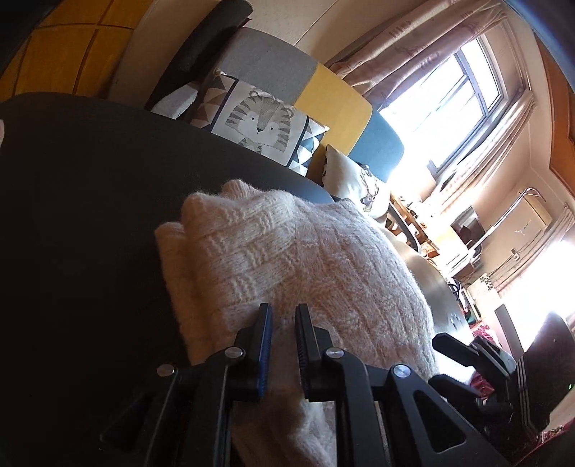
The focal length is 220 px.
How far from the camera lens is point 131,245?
0.147m

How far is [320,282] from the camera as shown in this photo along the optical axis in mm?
151

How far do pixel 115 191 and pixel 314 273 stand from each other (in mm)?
199

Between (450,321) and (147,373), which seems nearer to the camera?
(147,373)

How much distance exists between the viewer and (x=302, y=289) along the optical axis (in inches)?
5.64

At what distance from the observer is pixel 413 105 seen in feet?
3.704

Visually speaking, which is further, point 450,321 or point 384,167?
point 384,167

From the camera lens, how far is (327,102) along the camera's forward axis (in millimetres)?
815

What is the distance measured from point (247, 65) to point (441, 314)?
3.648 ft

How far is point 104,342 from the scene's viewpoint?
94 millimetres

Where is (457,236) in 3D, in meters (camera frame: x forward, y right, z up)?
(1.932, 1.998, 0.154)

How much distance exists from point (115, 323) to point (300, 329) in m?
0.116

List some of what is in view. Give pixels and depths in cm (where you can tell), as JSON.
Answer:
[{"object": "cream sweater", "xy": [288, 262], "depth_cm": 15.1}, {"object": "tiger cushion", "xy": [259, 126], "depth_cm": 70.2}, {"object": "dark desk", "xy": [79, 201]}]

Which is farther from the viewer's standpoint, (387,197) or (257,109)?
(387,197)

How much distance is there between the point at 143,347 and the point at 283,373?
8.9cm

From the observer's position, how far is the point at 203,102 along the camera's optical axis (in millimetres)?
617

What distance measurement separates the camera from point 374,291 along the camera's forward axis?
157 mm

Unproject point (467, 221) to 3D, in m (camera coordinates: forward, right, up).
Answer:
(2.068, 2.361, 0.370)
